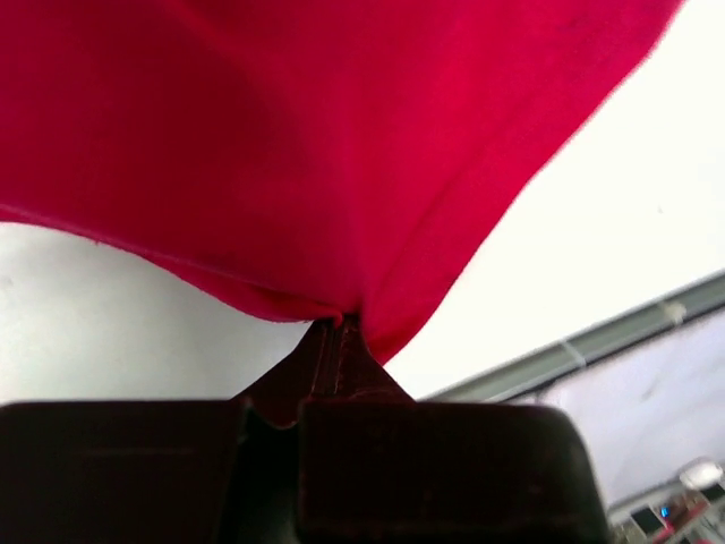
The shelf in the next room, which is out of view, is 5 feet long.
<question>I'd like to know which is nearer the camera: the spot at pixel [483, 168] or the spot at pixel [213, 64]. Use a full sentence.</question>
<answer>Out of the spot at pixel [483, 168] and the spot at pixel [213, 64], closest to the camera is the spot at pixel [213, 64].</answer>
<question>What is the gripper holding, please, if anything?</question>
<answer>A piece of red cloth.</answer>
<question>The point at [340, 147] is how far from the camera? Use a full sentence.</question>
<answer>The camera depth at the point at [340, 147] is 121 millimetres.</answer>
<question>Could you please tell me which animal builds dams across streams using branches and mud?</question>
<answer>Beavers build dams across streams using branches and mud.</answer>
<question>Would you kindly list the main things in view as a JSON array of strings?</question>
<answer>["red cloth", "dark gripper fingers", "white surface", "grey rail or strip", "blurry items in the bottom right corner"]</answer>
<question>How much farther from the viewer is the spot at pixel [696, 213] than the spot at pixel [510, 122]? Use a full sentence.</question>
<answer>The offset in depth of the spot at pixel [696, 213] relative to the spot at pixel [510, 122] is 61 millimetres.</answer>
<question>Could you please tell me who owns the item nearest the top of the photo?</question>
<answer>The photo can't show that.</answer>
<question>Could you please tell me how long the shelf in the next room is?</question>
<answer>The shelf in the next room is 5 feet long.</answer>
